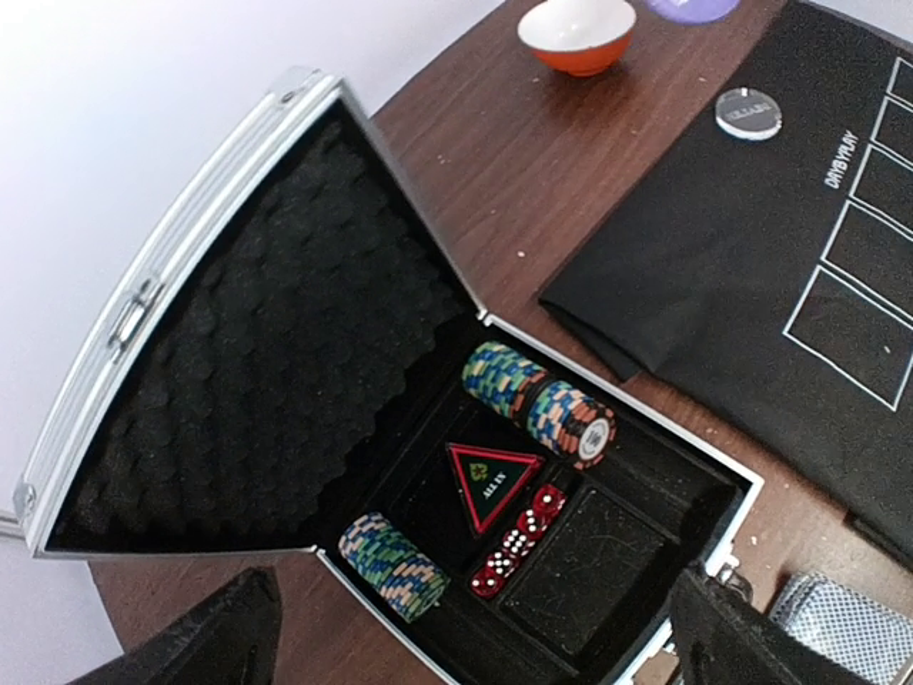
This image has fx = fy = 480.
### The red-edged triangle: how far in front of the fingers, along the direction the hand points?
Around 179 millimeters forward.

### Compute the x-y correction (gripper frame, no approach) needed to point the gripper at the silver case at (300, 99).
The sideways and vertical offset from the gripper's axis to the silver case at (300, 99) is 58 millimeters to the left and 106 millimeters up.

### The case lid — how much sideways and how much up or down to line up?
About 83 millimeters to the left and 25 millimeters up.

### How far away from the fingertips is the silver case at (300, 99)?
approx 153 millimeters

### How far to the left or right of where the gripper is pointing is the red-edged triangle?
Approximately 11 millimeters to the right.

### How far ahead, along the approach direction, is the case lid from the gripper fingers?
113 millimeters more.

